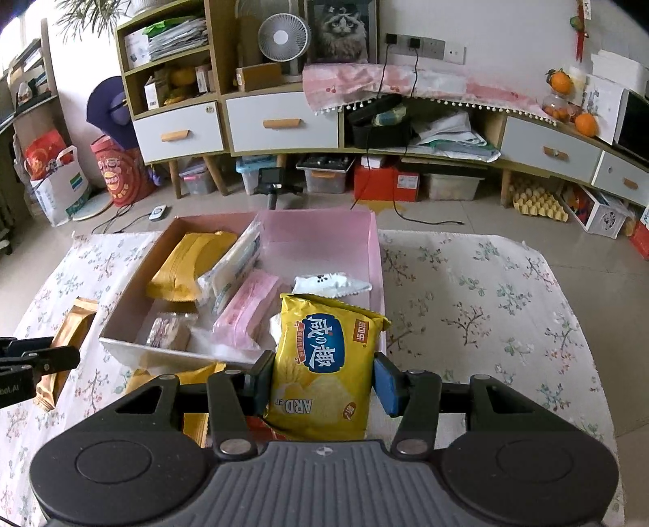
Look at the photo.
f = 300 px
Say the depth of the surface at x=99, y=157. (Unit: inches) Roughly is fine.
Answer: Roughly 37 inches from the viewpoint.
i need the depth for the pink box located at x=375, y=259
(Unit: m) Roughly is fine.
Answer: 0.29 meters or so.
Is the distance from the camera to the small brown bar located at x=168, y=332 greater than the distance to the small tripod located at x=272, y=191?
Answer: No
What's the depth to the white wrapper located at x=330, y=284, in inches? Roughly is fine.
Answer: Looks like 9 inches.
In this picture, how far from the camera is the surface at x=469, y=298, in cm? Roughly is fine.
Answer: 29 centimeters.
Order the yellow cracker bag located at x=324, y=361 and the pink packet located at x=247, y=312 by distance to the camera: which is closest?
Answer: the yellow cracker bag
